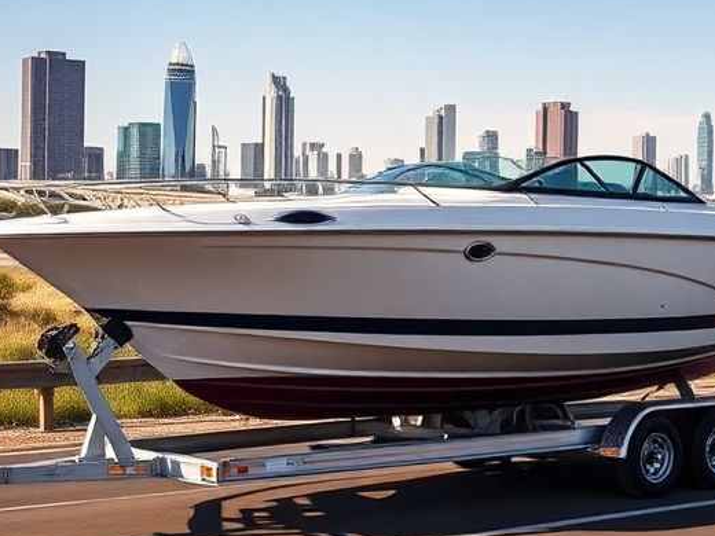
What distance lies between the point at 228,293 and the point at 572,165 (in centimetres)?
309

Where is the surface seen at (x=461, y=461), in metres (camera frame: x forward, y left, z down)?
(9.47, -0.72, 1.34)

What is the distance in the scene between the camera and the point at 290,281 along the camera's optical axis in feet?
29.3

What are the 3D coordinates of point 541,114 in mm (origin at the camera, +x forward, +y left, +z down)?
(12322, -1659, -1387)

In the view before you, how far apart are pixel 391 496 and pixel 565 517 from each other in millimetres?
1421

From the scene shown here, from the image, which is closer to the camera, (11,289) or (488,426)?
(488,426)

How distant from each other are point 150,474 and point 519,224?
10.00ft

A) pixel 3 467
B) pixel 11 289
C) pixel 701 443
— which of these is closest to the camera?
pixel 3 467

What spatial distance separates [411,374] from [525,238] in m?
1.25

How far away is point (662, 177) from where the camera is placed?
1098cm

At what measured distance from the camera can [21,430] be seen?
13.8m

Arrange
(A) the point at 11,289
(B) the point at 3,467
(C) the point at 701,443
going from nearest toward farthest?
(B) the point at 3,467 < (C) the point at 701,443 < (A) the point at 11,289

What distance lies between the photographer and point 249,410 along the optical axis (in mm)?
9559

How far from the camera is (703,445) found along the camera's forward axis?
10.3 m

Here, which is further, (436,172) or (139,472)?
(436,172)

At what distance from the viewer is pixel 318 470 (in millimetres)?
8837

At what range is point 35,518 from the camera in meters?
9.37

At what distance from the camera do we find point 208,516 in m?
9.42

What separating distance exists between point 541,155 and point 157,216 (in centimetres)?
333

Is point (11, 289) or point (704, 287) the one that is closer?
point (704, 287)

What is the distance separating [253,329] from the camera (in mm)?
8968

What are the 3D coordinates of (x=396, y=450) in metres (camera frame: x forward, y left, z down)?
(9.14, -0.26, 1.22)

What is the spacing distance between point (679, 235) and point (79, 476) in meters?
4.80
